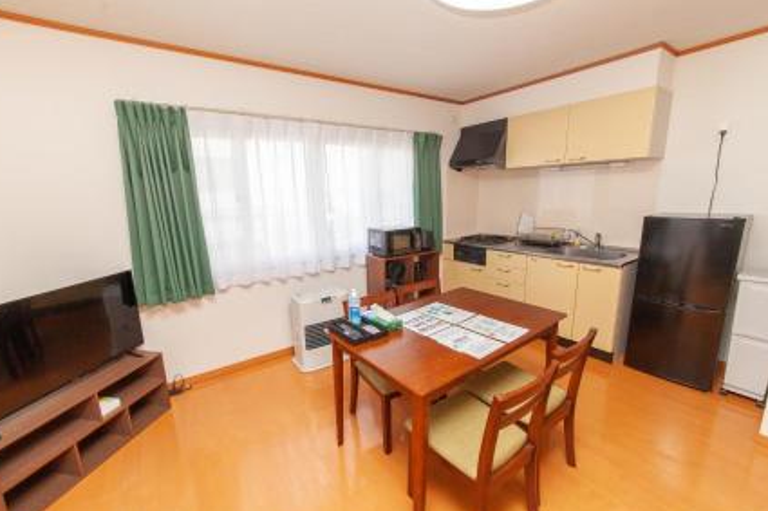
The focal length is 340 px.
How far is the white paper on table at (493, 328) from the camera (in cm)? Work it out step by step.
Opposite edges: (465, 319), (522, 336)
Actual span ≈ 31.5 cm
Apparent span = √((522 - 465)² + (336 - 319)²) = 59 px
Distance = focal length × actual span / apparent span = 340 × 31.5 / 59 = 181.5 cm
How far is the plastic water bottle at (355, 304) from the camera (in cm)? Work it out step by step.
Opposite edges: (354, 288), (355, 324)
Actual span ≈ 20.7 cm
Apparent span = √((355 - 354)² + (324 - 288)²) = 36 px
Distance = focal length × actual span / apparent span = 340 × 20.7 / 36 = 195.5 cm
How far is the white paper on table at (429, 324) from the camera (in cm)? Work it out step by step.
Opposite edges: (402, 323), (449, 325)
Actual span ≈ 26.2 cm
Apparent span = √((449 - 402)² + (325 - 323)²) = 47 px
Distance = focal length × actual span / apparent span = 340 × 26.2 / 47 = 189.5 cm
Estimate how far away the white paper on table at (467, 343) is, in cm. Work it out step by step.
Opposite edges: (429, 335), (504, 345)
Actual span ≈ 37.2 cm
Apparent span = √((504 - 429)² + (345 - 335)²) = 76 px
Distance = focal length × actual span / apparent span = 340 × 37.2 / 76 = 166.4 cm
